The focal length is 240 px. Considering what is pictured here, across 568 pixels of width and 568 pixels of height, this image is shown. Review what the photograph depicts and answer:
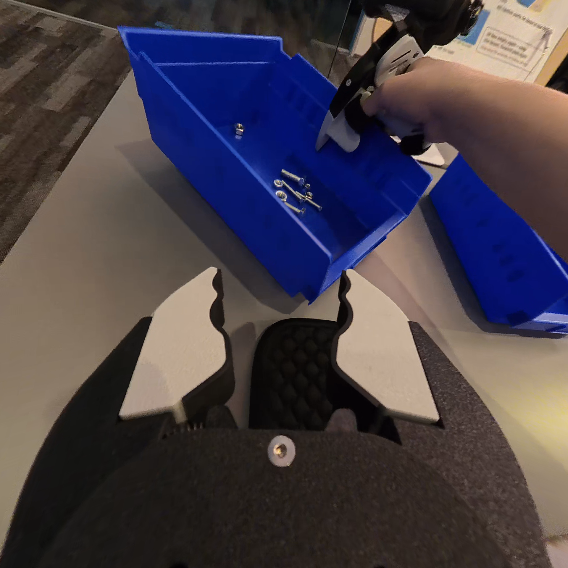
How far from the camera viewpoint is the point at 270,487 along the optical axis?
0.044m

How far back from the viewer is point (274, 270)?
25.0 cm

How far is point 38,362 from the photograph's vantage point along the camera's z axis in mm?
191

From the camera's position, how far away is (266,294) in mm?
272

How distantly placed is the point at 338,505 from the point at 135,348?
0.227 ft

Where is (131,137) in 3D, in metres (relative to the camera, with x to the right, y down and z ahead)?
(-0.220, -0.211, 0.343)

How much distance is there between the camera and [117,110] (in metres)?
0.365

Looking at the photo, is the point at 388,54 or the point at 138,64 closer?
the point at 138,64

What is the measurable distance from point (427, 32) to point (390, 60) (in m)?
0.039

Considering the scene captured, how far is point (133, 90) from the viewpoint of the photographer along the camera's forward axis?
398 millimetres

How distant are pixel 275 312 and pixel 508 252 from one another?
1.028 feet

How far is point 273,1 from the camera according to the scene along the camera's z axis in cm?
352.5

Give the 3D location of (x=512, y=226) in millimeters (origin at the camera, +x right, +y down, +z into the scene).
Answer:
(293, -74, 305)

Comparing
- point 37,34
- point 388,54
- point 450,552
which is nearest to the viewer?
point 450,552

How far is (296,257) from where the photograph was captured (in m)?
0.206

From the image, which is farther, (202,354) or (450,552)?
(202,354)

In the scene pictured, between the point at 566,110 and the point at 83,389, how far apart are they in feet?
1.006

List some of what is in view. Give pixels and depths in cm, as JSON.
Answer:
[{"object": "blue bin", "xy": [196, 128], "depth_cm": 20.6}, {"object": "grey desk", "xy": [92, 246], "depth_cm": 24.9}]
